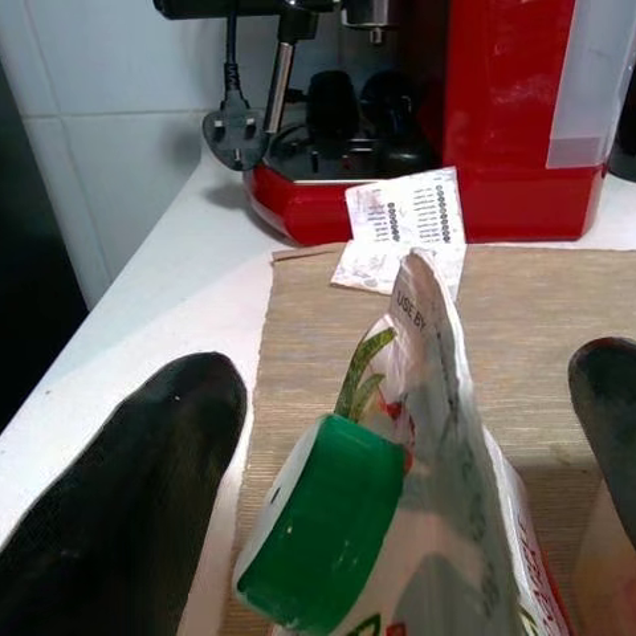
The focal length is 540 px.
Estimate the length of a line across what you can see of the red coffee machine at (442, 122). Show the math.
Actual span ≈ 27.2 cm
Opposite edges: (206, 122), (615, 122)
Span in the image = 615 - 206 = 409 px
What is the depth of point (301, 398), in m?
0.233
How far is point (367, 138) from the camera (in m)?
0.440
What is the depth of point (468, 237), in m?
0.362
